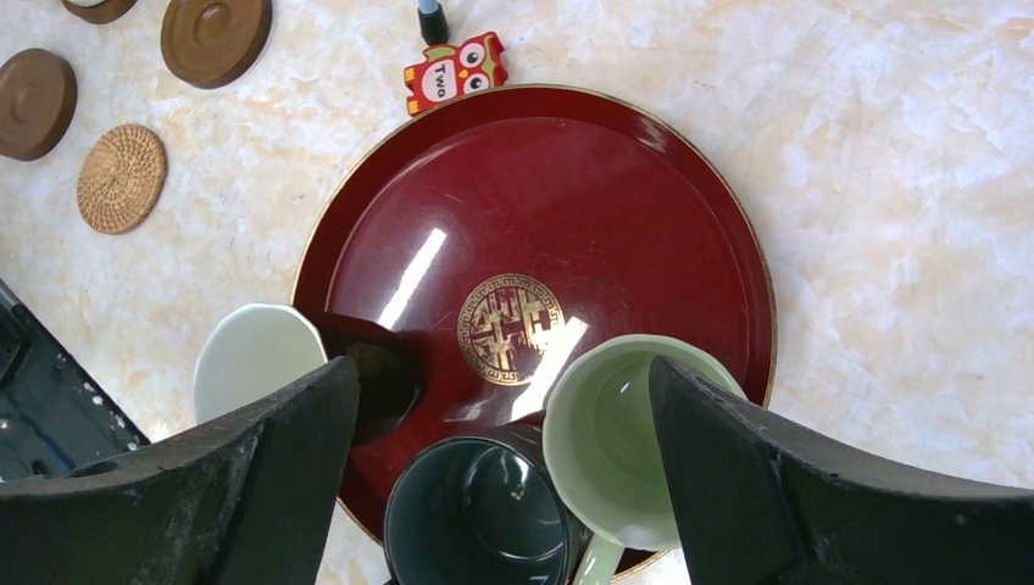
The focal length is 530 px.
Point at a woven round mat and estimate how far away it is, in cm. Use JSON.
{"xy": [120, 178], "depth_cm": 45.6}
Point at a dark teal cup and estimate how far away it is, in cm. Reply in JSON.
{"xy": [482, 513], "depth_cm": 31.7}
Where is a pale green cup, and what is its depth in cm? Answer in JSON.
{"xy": [622, 427], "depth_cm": 30.2}
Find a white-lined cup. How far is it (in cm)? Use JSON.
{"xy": [250, 354], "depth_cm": 25.4}
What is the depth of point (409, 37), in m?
0.392
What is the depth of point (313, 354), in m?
0.241
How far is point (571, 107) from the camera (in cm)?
33.0
